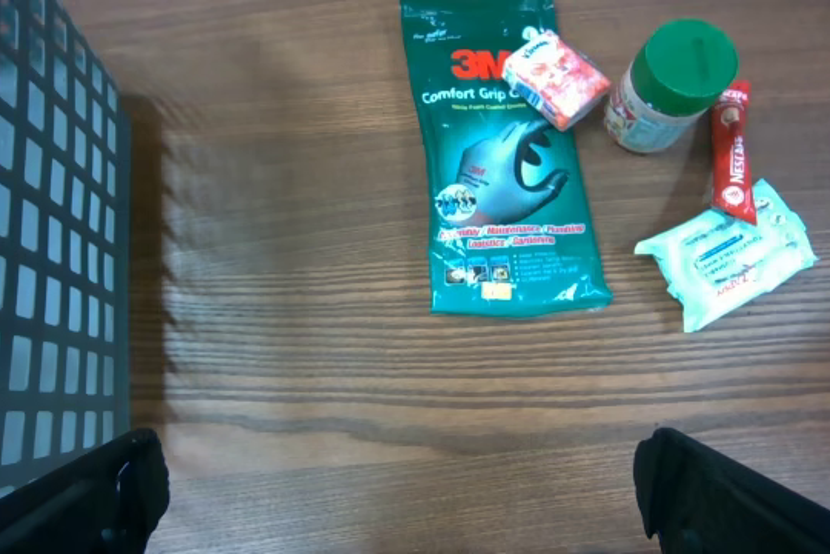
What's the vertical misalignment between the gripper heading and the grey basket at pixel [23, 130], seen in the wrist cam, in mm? up 27
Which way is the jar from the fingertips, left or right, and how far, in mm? right 191
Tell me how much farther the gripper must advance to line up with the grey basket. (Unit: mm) 201
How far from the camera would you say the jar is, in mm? 346
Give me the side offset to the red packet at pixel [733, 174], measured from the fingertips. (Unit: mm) right 249
